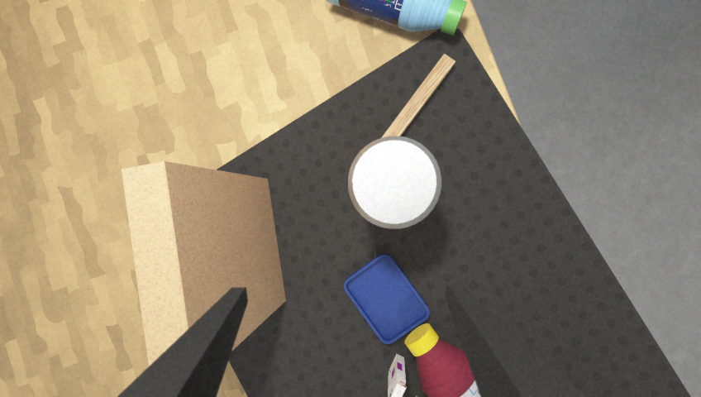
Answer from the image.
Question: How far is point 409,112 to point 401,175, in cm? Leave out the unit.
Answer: 13

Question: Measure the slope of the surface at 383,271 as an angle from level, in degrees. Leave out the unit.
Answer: 0

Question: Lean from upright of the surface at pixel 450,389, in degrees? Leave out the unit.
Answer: 89

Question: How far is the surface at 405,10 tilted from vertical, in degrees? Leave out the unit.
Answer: 43

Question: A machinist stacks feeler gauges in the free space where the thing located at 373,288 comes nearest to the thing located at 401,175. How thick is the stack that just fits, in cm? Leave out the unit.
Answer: 4

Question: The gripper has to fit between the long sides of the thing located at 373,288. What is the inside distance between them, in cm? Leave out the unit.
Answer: 5

